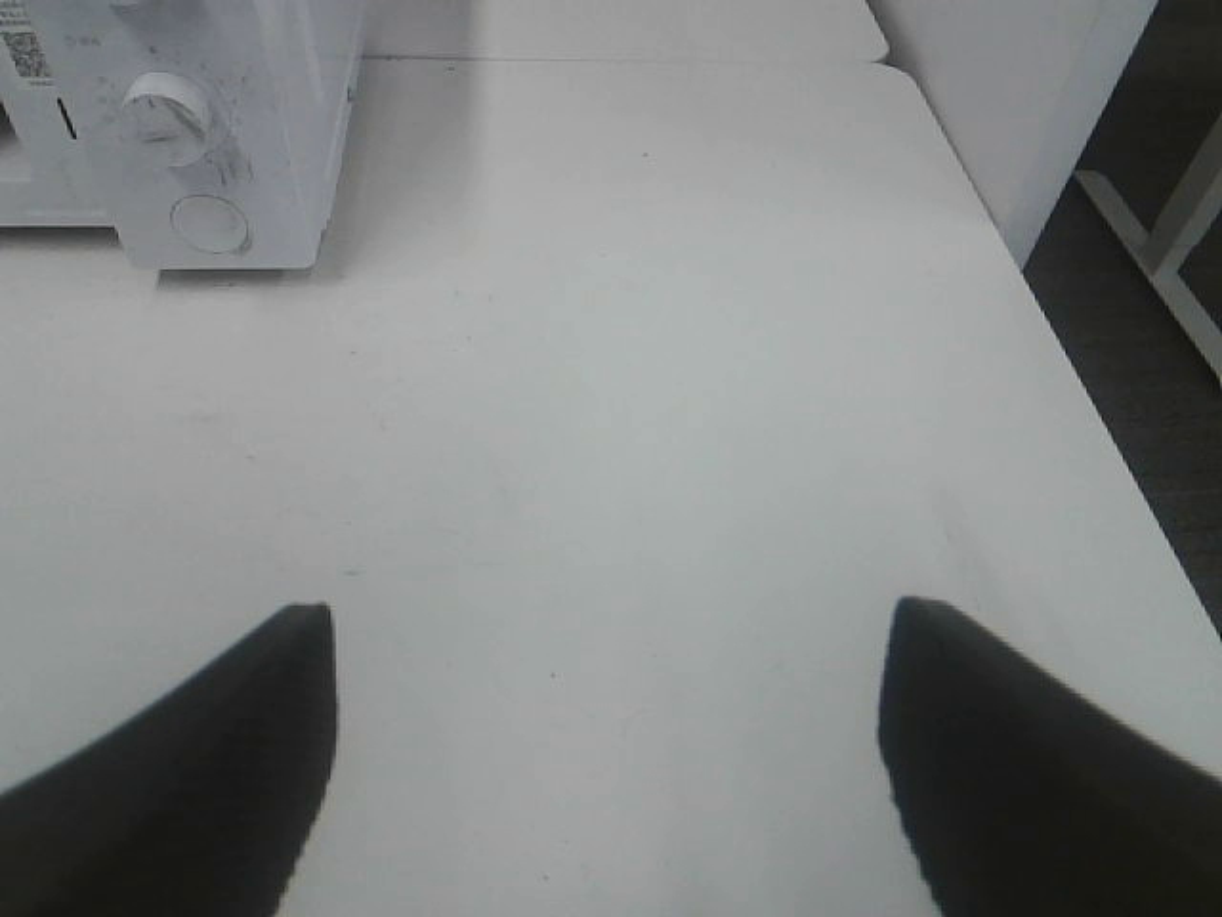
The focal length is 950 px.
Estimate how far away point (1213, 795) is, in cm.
7.6
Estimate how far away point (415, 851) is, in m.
0.34
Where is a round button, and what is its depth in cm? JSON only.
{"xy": [210, 224], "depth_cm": 47.6}
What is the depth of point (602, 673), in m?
0.39
